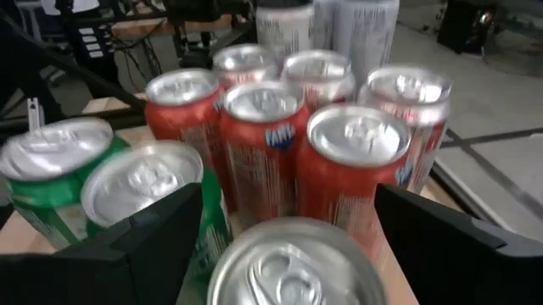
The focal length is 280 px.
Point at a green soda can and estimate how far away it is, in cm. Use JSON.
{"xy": [52, 156], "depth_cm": 14.3}
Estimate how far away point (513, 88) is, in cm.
223.3
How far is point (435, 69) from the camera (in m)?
2.624
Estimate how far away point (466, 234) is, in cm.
6.6
